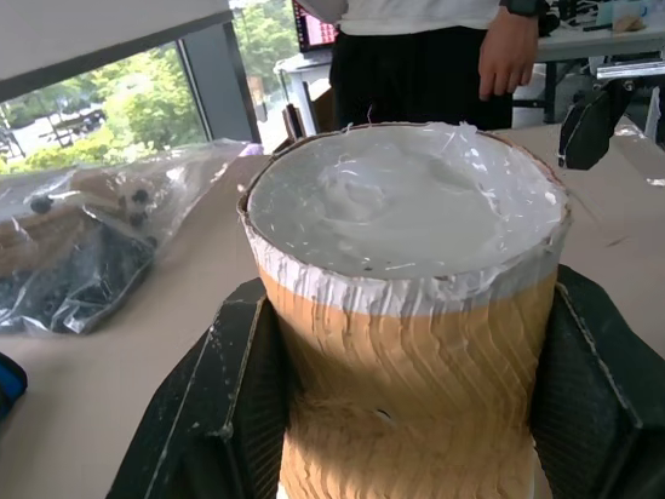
The depth at the spot at column 417, row 487 is 7.4 centimetres.
The photo places the spot at column 546, row 432 at a depth of 7.1 centimetres.
The distance from the spot at column 481, row 251 to the spot at column 442, row 261 is 0.6 centimetres.
The spot at column 366, row 349 lies at a distance from the spot at column 417, row 487 of about 2.7 centimetres.
The photo places the spot at column 366, row 349 at a depth of 6.5 centimetres.
Straight-line distance, the spot at column 205, row 343 to the spot at column 546, row 432: 5.3 centimetres.
Looking through the camera, the spot at column 205, row 343 is about 7.1 centimetres away.
